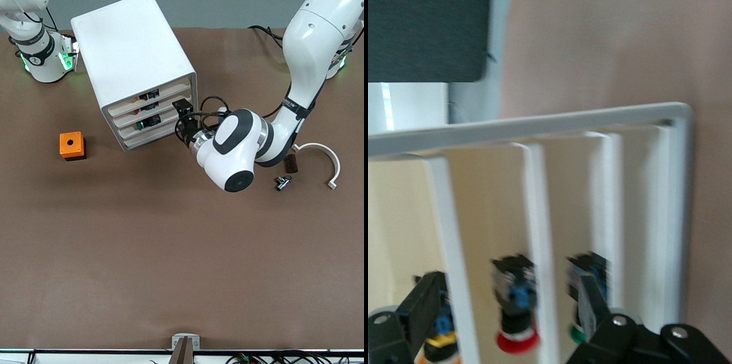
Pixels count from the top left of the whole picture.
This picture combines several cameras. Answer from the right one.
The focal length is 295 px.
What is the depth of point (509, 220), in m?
0.26
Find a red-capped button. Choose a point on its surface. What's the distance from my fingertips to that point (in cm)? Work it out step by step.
Where the fingertips would meet: at (508, 296), depth ≈ 16.4 cm
Red-capped button: at (515, 334), depth ≈ 24.9 cm
Forward = object depth - fingertip depth = 24.9 - 16.4 = 8.5 cm
Right of the fingertips ≈ 0.1 cm
Down from the fingertips ≈ 6.5 cm
Straight-line distance = sqrt(forward^2 + right^2 + down^2) = sqrt(8.5^2 + 0.1^2 + 6.5^2) = 10.7 cm
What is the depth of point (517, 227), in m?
0.25
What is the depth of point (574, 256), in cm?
27.5
